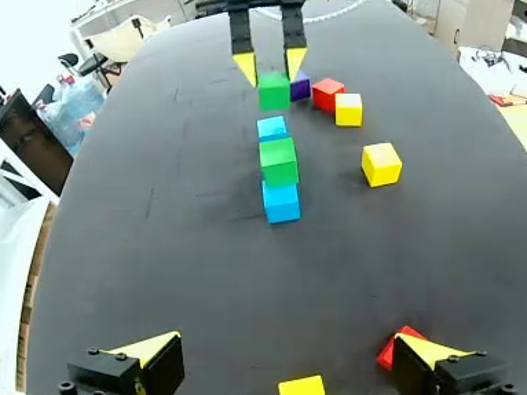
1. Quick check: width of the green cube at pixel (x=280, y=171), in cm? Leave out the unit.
3.0
